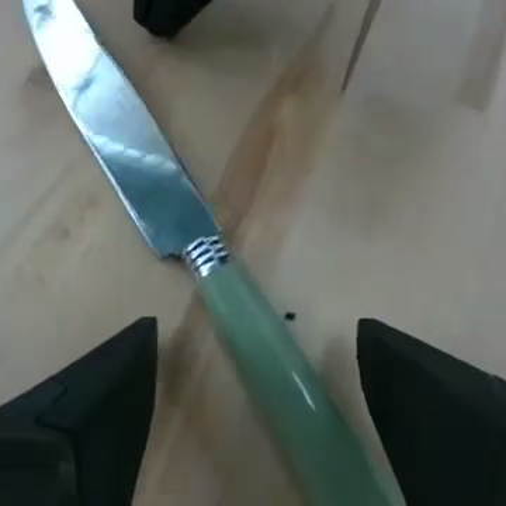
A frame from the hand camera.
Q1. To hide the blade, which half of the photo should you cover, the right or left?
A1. Left.

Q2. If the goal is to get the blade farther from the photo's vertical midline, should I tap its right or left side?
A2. Right.

